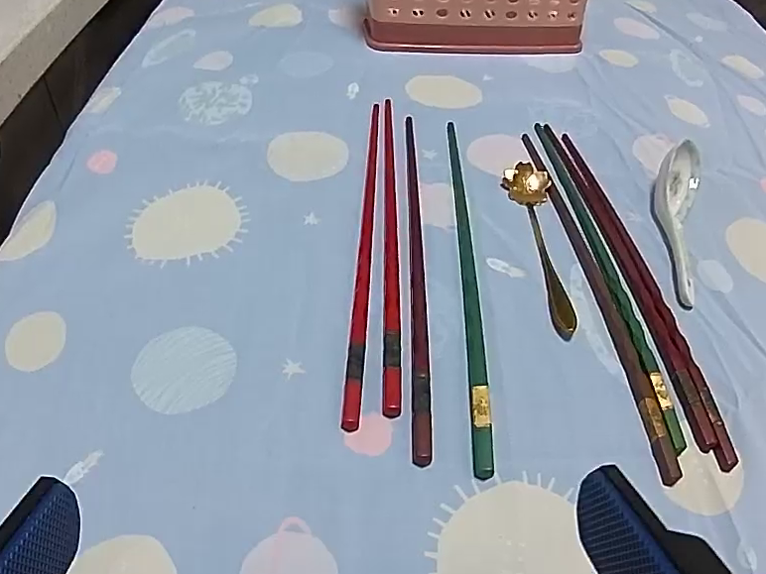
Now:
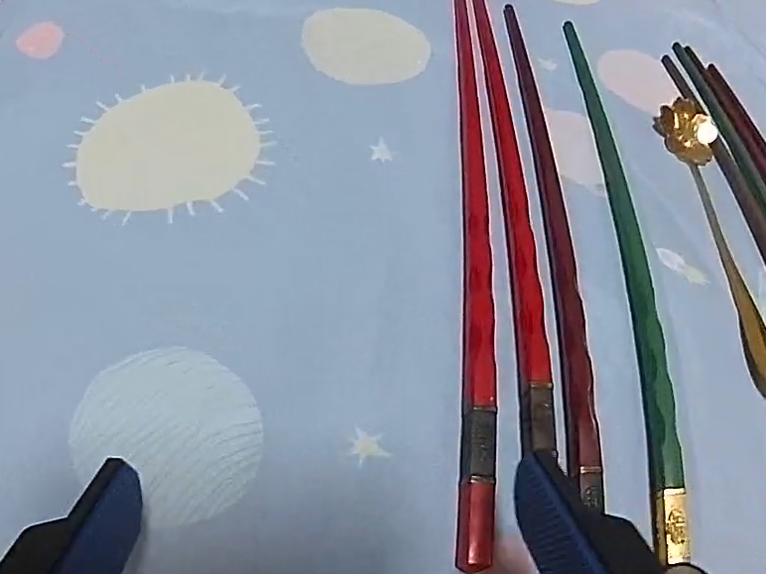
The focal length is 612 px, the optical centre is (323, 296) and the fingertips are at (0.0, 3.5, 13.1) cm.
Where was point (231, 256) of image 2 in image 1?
[222, 280]
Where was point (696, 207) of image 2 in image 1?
[526, 232]
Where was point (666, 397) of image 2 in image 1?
[477, 339]
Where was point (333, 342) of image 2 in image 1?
[277, 319]
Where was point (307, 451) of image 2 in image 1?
[260, 372]
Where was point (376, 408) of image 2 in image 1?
[299, 350]
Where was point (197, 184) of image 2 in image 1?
[204, 243]
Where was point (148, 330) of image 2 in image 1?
[175, 319]
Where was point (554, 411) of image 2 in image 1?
[400, 348]
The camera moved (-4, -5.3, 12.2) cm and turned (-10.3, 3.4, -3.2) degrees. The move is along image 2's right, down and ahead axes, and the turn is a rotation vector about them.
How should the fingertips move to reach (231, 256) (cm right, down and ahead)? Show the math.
Same point in image 1: (222, 280)
Lens distortion: small
With the camera's turn undone = (222, 280) rotated by (10.3, -3.4, 3.2) degrees = (186, 160)
Parallax in y = 160 - 256 = -96 px
Pixels from centre = 160 - 296 = -136 px
Depth = (focal length * move down - pixels from centre * move ahead) / parallax = (612 * (-5.3) - (-136) * 12.2) / (-96) = (-3243.6 - (-1659.2)) / (-96) = -1584.4 / (-96) = 16.5 cm
Right of the camera = (x - centre x) * depth / focal length = (231 - 323) * 16.5 / 612 = -2.5 cm
Down from the camera = (y - centre y) * depth / focal length = (256 - 296) * 16.5 / 612 = -1.1 cm
From the fingertips = (right, down, depth) - fingertips = (-2.5, -1.1, 16.5) - (0.0, 3.5, 13.1) = (-2.5, -4.6, 3.4) cm
If I closed now, would that point be between the fingertips? no
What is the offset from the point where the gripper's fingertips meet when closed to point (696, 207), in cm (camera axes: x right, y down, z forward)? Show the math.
Same point in image 1: (526, 232)
Lens distortion: too large to triangulate
Depth ~ 18.6 cm
Right of the camera ~ 13.2 cm
Down from the camera ~ -3.1 cm
From the fingertips = (right, down, depth) - fingertips = (13.2, -3.1, 18.6) - (0.0, 3.5, 13.1) = (13.2, -6.6, 5.5) cm
If I closed now, would that point be between the fingertips? no
